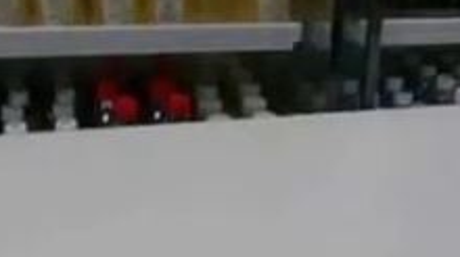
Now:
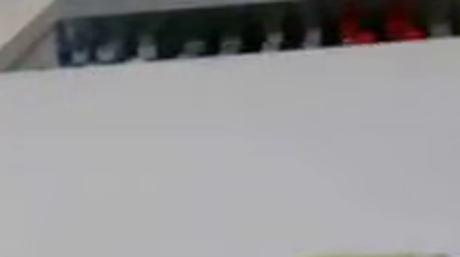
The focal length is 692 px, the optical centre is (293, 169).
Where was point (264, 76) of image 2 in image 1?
out of view
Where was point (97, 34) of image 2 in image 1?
out of view
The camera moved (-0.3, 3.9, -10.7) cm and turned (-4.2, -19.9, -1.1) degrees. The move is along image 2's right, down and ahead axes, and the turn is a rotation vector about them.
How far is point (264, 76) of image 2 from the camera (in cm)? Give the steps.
Match in image 1: out of view, so can't triangulate
Depth ~ 53.5 cm
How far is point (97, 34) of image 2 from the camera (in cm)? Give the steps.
Match in image 1: out of view, so can't triangulate
Depth ~ 129.5 cm
